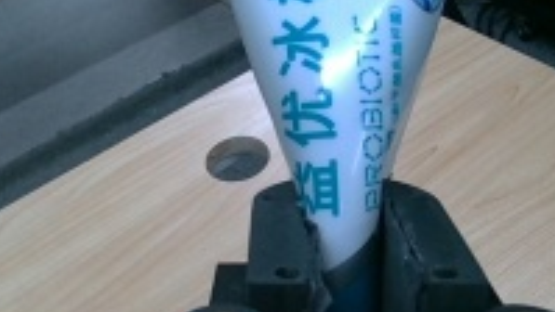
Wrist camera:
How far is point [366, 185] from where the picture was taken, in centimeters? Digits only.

9.1

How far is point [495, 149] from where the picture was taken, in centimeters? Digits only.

43.9

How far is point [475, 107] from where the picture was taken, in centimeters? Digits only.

47.2

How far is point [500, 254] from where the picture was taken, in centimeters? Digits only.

37.3

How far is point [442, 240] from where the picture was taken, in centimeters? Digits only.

8.4

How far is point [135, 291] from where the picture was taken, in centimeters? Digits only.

38.8

